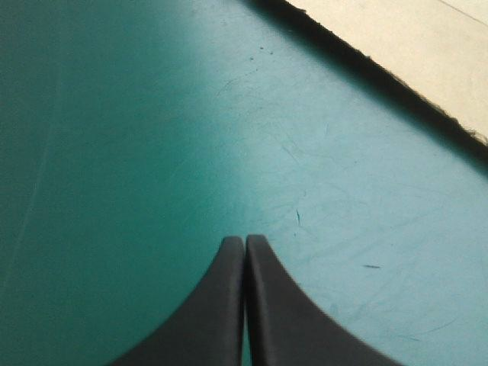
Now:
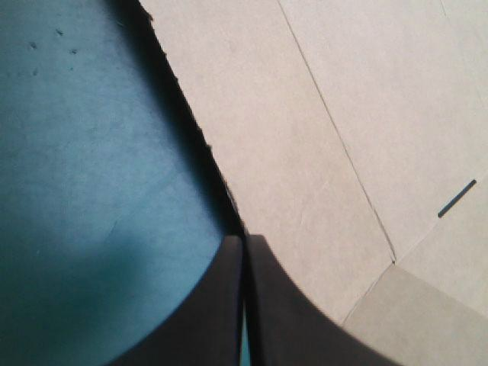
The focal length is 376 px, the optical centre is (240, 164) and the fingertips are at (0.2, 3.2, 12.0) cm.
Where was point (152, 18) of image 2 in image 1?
[305, 10]
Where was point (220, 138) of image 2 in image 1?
[375, 50]
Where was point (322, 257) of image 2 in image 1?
out of view
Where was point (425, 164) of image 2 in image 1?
out of view
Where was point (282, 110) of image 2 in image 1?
[419, 23]
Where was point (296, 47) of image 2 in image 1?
out of view
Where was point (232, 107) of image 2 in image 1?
[377, 34]
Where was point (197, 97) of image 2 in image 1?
[349, 36]
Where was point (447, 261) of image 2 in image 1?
out of view
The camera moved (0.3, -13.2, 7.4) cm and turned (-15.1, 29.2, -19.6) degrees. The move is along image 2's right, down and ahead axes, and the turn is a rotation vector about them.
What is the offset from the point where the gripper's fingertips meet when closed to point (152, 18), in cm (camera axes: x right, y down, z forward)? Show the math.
In image 1: (305, 10)
Lens distortion: small
Without the rotation = (305, 10) rotated by (15.1, -29.2, 19.6) degrees = (183, -122)
Parallax in y = -122 - 18 = -140 px
Pixels from centre = -122 - 164 = -286 px
Depth = (focal length * move down - pixels from centre * move ahead) / parallax = (376 * (-13.2) - (-286) * 7.4) / (-140) = (-4963.2 - (-2116.4)) / (-140) = -2846.8 / (-140) = 20.3 cm
Right of the camera = (x - centre x) * depth / focal length = (152 - 240) * 20.3 / 376 = -4.8 cm
Down from the camera = (y - centre y) * depth / focal length = (18 - 164) * 20.3 / 376 = -7.9 cm
From the fingertips = (right, down, depth) - fingertips = (-4.8, -7.9, 20.3) - (0.2, 3.2, 12.0) = (-5.0, -11.1, 8.3) cm
Is that point where the fingertips would close? no
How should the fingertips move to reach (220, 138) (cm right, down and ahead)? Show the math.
In image 1: (375, 50)
Lens distortion: small
Without the rotation = (375, 50) rotated by (15.1, -29.2, 19.6) degrees = (233, -33)
Parallax in y = -33 - 138 = -171 px
Pixels from centre = -33 - 164 = -197 px
Depth = (focal length * move down - pixels from centre * move ahead) / parallax = (376 * (-13.2) - (-197) * 7.4) / (-171) = (-4963.2 - (-1457.8)) / (-171) = -3505.4 / (-171) = 20.5 cm
Right of the camera = (x - centre x) * depth / focal length = (220 - 240) * 20.5 / 376 = -1.1 cm
Down from the camera = (y - centre y) * depth / focal length = (138 - 164) * 20.5 / 376 = -1.4 cm
From the fingertips = (right, down, depth) - fingertips = (-1.1, -1.4, 20.5) - (0.2, 3.2, 12.0) = (-1.3, -4.6, 8.5) cm
Is that point where the fingertips would close? no
